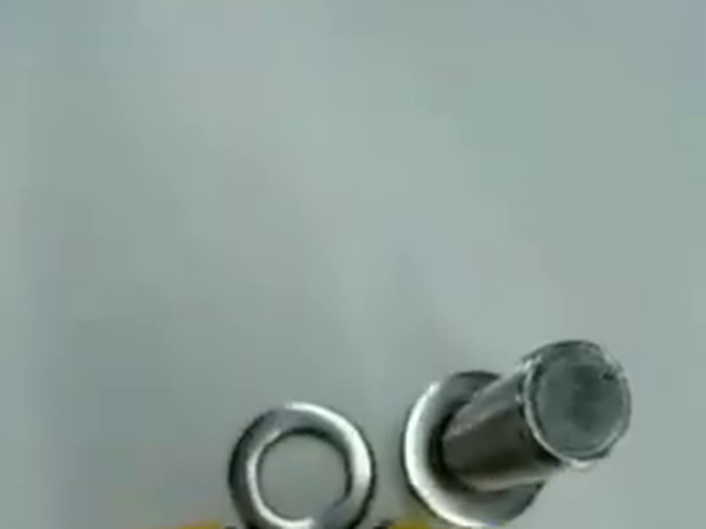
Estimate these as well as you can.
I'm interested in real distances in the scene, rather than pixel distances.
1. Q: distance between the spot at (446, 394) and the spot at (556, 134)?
100 mm
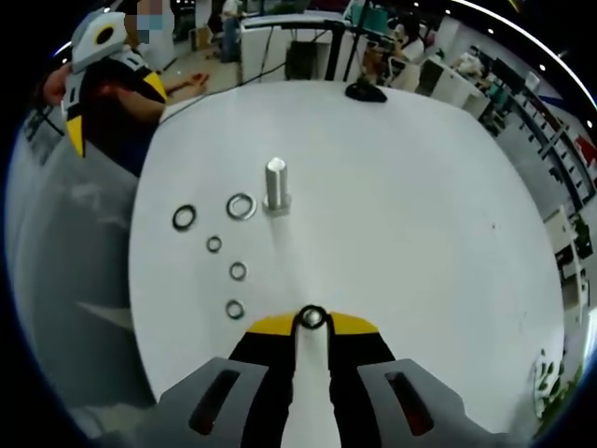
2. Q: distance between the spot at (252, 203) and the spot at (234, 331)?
142 mm
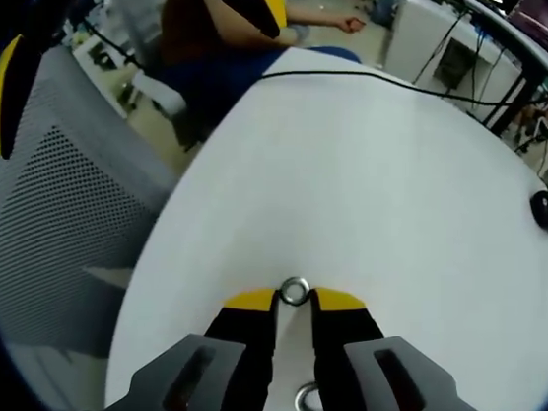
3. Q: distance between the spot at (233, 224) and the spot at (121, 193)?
102 mm
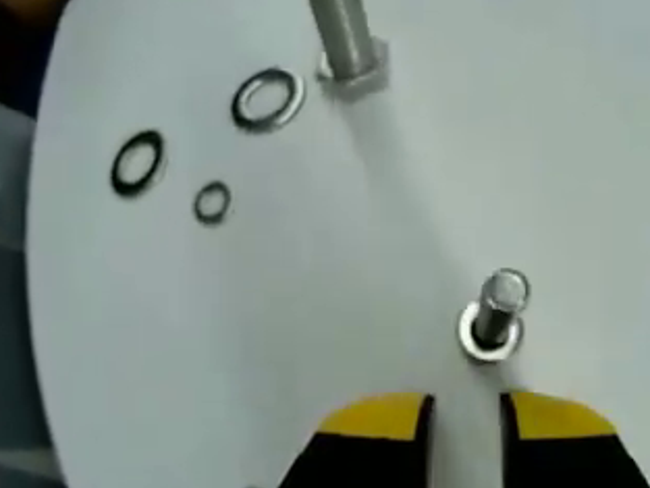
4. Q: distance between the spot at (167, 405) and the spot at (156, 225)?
76 mm
